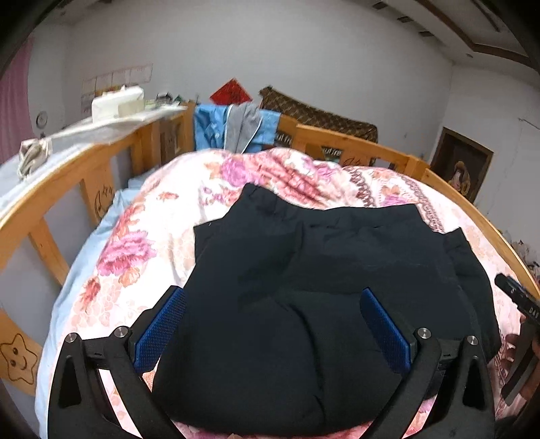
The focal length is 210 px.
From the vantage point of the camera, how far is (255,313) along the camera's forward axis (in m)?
0.143

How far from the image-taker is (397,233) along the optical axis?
218 millimetres

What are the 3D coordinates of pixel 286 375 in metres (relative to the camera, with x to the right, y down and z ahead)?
(0.010, 0.106, 0.116)

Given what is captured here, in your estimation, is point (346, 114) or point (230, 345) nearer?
point (230, 345)

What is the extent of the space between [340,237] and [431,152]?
3071mm

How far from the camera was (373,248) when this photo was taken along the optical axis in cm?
20.5

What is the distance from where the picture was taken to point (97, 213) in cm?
33.9

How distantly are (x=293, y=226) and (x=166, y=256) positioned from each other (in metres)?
0.184

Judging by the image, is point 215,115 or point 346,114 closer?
point 215,115

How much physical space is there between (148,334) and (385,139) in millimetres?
2682

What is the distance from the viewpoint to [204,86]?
1616 millimetres

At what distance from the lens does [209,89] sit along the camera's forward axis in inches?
64.68

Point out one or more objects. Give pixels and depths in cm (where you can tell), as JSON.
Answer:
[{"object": "floral quilt", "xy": [142, 236], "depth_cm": 27.9}, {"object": "wooden rail", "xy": [51, 202]}]

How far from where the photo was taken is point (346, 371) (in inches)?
4.78

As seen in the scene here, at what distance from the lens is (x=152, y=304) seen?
0.667 feet

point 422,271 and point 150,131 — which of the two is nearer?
point 422,271

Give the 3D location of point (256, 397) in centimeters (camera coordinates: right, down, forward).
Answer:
(-1.0, 11.6, 10.1)

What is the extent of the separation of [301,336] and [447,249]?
0.742 feet
